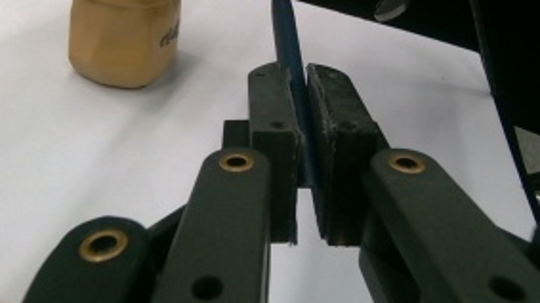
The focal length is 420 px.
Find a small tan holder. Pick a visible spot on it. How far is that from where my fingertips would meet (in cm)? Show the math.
Where the fingertips would meet: at (288, 120), depth ~ 11.4 cm
Small tan holder: at (126, 18), depth ~ 25.4 cm
Ahead = object depth - fingertip depth = 25.4 - 11.4 = 14.0 cm
Right of the fingertips ~ -8.7 cm
Down from the fingertips ~ -5.4 cm
Total distance = sqrt(ahead**2 + right**2 + down**2) = sqrt(14.0**2 + (-8.7)**2 + (-5.4)**2) = 17.3 cm
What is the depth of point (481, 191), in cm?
26.4
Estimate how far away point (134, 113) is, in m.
0.265
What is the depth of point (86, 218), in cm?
19.8
